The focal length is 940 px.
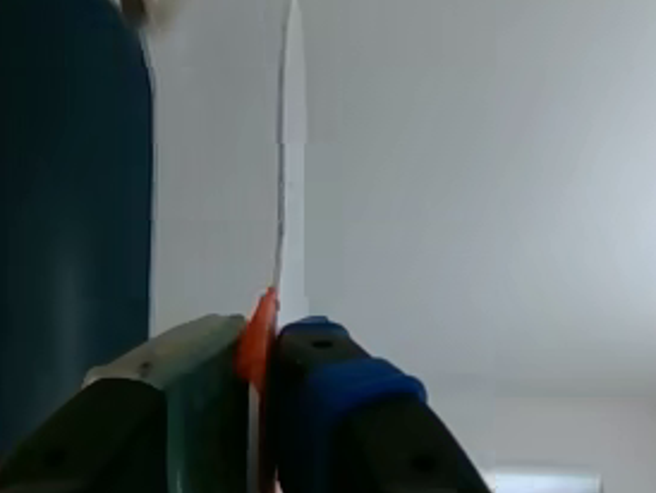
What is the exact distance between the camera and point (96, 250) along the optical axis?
0.607m

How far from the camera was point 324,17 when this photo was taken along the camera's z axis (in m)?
1.422

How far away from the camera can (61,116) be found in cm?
57.0

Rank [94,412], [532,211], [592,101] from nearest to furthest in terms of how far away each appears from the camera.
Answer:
[94,412], [592,101], [532,211]

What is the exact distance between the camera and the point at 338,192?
1.847 meters

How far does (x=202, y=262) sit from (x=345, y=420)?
206.1cm

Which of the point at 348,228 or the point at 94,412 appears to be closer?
the point at 94,412

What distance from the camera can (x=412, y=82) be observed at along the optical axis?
1.542 m

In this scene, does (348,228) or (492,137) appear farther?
(348,228)

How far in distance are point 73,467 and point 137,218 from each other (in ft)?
1.818

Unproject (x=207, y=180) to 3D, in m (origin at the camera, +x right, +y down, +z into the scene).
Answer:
(-0.233, -0.124, 1.843)

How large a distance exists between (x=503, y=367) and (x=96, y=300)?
80.64 inches

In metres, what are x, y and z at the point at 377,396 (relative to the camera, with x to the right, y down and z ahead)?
(0.005, 0.016, 0.100)

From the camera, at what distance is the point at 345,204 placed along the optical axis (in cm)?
189.1

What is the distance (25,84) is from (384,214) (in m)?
1.390

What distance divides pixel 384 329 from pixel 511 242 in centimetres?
52.9

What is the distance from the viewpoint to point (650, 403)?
270.9 centimetres

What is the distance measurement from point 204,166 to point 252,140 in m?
0.133

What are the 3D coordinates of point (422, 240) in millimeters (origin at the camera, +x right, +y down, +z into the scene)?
(200, -10, 1986)

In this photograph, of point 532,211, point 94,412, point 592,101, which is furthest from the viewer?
point 532,211

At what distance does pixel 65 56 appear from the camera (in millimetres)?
562

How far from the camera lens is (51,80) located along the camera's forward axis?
55.9cm
